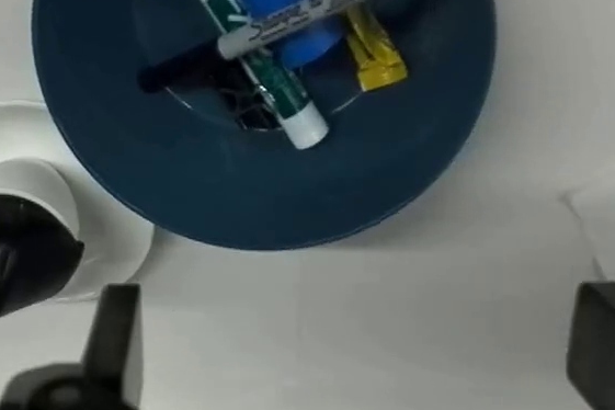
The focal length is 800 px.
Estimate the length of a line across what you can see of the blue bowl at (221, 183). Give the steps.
True size ≈ 17.8 cm
Edges: (32, 29), (494, 29)
Apparent size = 494 - 32 = 462 px
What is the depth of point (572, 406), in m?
0.470
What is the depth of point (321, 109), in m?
0.382
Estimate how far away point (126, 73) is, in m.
0.369
